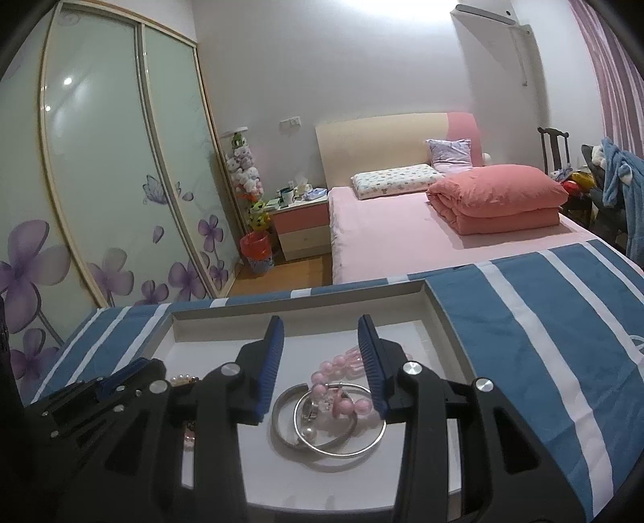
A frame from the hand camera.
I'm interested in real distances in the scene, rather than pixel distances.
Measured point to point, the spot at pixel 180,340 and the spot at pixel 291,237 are 171.5cm apart.
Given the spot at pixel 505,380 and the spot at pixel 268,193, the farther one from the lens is the spot at pixel 268,193.
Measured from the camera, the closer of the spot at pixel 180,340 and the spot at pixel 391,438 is the spot at pixel 391,438.
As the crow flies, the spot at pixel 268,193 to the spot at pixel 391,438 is 219.5cm.
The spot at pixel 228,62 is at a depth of 154.8cm.
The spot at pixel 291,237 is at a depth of 196.9cm.
